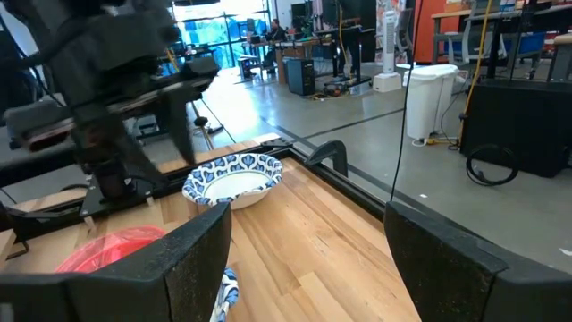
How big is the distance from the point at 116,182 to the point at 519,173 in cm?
239.3

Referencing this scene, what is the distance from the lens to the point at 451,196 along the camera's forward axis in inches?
72.24

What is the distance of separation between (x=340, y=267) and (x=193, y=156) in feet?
0.73

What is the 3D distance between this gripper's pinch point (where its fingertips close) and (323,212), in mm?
366

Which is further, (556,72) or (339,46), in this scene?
(339,46)

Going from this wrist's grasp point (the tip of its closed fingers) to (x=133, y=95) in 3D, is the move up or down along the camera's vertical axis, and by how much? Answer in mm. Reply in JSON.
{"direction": "up", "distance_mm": 79}

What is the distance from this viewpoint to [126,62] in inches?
8.59

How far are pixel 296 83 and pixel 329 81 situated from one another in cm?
54.7

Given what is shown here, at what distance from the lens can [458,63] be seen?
353.5 centimetres

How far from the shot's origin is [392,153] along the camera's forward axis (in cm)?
248.8

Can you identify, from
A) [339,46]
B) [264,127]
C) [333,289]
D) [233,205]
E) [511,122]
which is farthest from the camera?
[339,46]

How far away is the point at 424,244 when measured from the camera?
82mm

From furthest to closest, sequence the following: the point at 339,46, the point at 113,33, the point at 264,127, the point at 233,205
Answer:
the point at 339,46
the point at 264,127
the point at 233,205
the point at 113,33

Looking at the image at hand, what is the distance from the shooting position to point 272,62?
5.29 m

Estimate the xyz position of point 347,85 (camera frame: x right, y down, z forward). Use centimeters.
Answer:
(99.4, -121.0, 451.7)

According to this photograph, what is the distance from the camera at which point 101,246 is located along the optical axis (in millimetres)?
447

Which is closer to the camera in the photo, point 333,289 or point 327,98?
point 333,289

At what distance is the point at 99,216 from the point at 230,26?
4938mm

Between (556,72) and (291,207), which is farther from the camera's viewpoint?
(556,72)

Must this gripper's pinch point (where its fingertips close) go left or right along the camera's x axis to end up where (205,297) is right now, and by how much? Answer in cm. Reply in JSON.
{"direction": "left", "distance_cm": 3.2}

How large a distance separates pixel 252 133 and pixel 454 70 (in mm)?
2079

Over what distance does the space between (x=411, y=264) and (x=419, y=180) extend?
85.92 inches

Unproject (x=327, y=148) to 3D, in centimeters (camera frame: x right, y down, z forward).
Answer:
(9.0, -3.1, 59.3)

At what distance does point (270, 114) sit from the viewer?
12.900ft

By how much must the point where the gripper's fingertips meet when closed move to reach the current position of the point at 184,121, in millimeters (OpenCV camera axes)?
(-108, -60, 175)

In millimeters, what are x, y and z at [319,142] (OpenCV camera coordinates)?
(356, -201, 2877)

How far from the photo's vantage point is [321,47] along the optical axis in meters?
4.94
